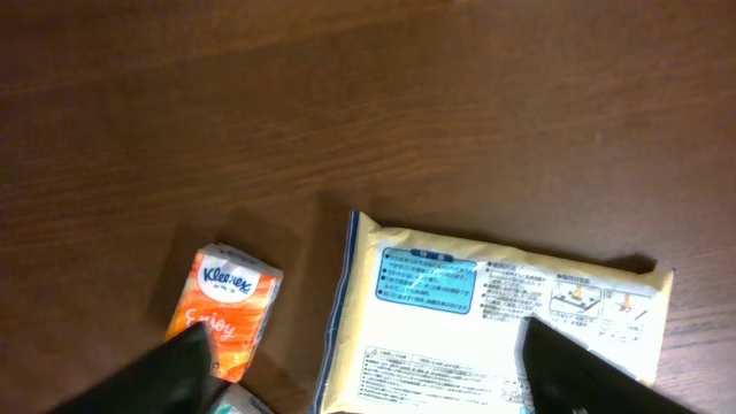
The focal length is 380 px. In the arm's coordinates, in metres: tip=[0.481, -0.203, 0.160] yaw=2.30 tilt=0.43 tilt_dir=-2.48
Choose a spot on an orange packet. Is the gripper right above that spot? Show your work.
Orange packet: pixel (231, 288)
Where the gripper would land: (361, 256)
Gap right in the picture ≈ -0.079 m
Gap up in the picture ≈ -0.019 m
Picture right, in the arm's axes = (cos(yaw), sin(yaw)) = (cos(2.30), sin(2.30)) = (-0.666, 0.746)
Picture up, in the arm's axes = (-sin(yaw), cos(yaw)) = (-0.746, -0.666)
Move = gap right · picture right + gap up · picture up = -0.079 · (-0.666, 0.746) + (-0.019) · (-0.746, -0.666) = (0.067, -0.046) m
Target = tip + move = (0.481, -0.203) + (0.067, -0.046) = (0.548, -0.249) m
Distance to move = √(0.067² + (-0.046)²) = 0.081 m
Lined up (within 0.02 m)? 0.081 ≥ 0.02, so no
